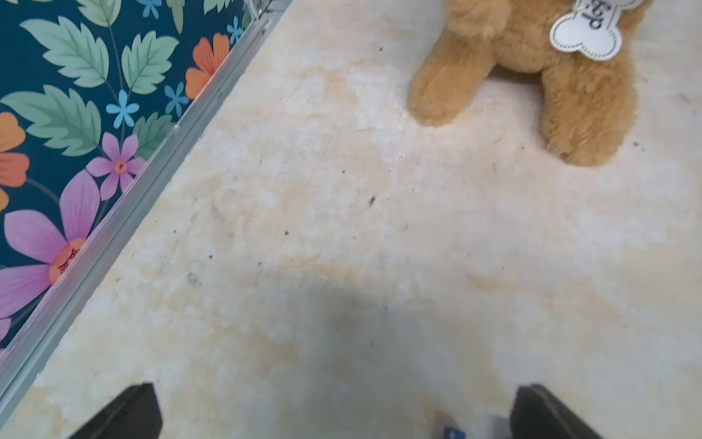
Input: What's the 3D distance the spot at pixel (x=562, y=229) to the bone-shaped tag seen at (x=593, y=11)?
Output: 11.8 cm
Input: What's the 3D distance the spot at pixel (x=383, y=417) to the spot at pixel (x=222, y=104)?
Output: 31.4 cm
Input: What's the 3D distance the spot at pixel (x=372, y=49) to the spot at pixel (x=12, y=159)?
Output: 31.0 cm
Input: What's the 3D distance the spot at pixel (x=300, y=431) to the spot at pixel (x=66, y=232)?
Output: 26.5 cm
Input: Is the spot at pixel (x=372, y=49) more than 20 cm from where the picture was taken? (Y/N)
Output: Y
